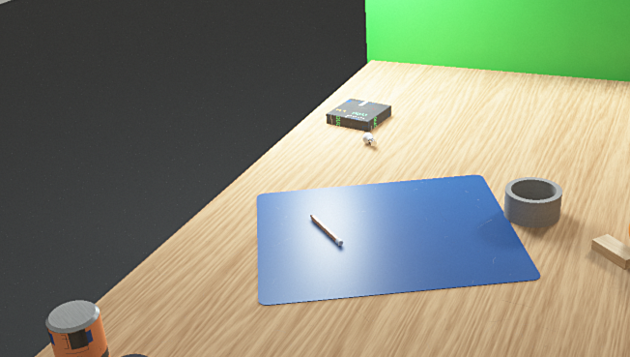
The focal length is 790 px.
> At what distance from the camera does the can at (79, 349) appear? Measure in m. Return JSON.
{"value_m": 0.97}
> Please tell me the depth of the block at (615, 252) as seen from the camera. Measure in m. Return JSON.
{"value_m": 1.22}
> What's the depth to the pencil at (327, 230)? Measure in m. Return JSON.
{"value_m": 1.34}
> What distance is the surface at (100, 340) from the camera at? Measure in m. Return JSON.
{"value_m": 0.99}
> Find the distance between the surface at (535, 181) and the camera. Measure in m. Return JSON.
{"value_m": 1.38}
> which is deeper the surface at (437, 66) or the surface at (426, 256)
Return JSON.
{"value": "surface at (437, 66)"}
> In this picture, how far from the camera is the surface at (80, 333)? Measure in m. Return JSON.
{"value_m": 0.96}
